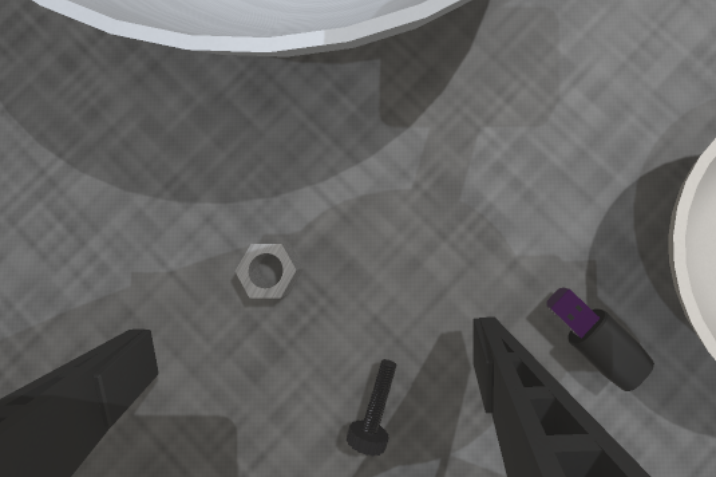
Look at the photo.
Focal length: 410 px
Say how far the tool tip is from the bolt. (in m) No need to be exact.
0.03 m
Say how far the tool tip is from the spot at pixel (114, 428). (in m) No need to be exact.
0.07 m
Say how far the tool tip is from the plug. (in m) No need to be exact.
0.08 m
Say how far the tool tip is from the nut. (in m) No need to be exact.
0.03 m
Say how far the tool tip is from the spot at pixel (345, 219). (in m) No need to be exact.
0.04 m
